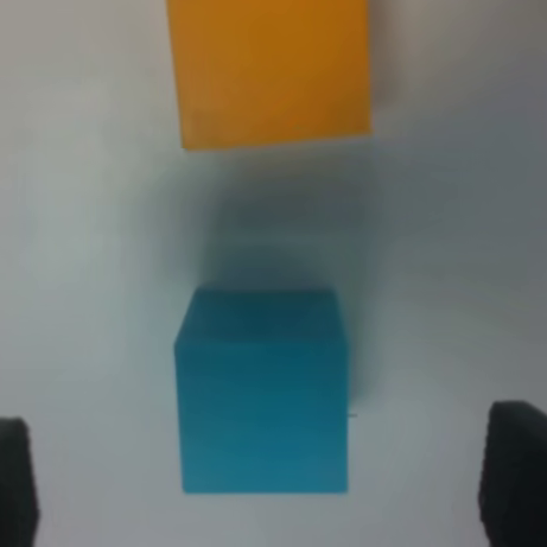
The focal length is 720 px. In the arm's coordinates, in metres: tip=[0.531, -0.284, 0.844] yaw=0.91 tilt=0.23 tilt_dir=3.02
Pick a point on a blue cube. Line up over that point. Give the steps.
Blue cube: pixel (261, 388)
Going straight down, the gripper lands at: (256, 348)
Error right in the picture ≈ 0.002 m
Error up in the picture ≈ -0.010 m
Picture right, in the arm's axes = (cos(yaw), sin(yaw)) = (cos(0.91), sin(0.91)) = (0.614, 0.790)
Picture up, in the arm's axes = (-sin(yaw), cos(yaw)) = (-0.790, 0.614)
Move = error right × picture right + error up × picture up = 0.002 × (0.614, 0.790) + (-0.010) × (-0.790, 0.614) = (0.009, -0.005) m
Target = tip + move = (0.531, -0.284) + (0.009, -0.005) = (0.540, -0.289) m
Distance to move = √(0.009² + (-0.005)²) = 0.010 m
Lined up before moving (within 0.02 m)? 0.010 < 0.02, so yes
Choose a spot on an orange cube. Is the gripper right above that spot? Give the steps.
Orange cube: pixel (266, 56)
Going straight down, the gripper lands at: (256, 348)
Error right in the picture ≈ 0.000 m
Error up in the picture ≈ 0.065 m
Picture right, in the arm's axes = (cos(yaw), sin(yaw)) = (cos(0.91), sin(0.91)) = (0.614, 0.790)
Picture up, in the arm's axes = (-sin(yaw), cos(yaw)) = (-0.790, 0.614)
Move = error right × picture right + error up × picture up = 0.000 × (0.614, 0.790) + 0.065 × (-0.790, 0.614) = (-0.051, 0.040) m
Target = tip + move = (0.531, -0.284) + (-0.051, 0.040) = (0.480, -0.244) m
Distance to move = √((-0.051)² + 0.040²) = 0.065 m
Lined up (within 0.02 m)? 0.065 ≥ 0.02, so no
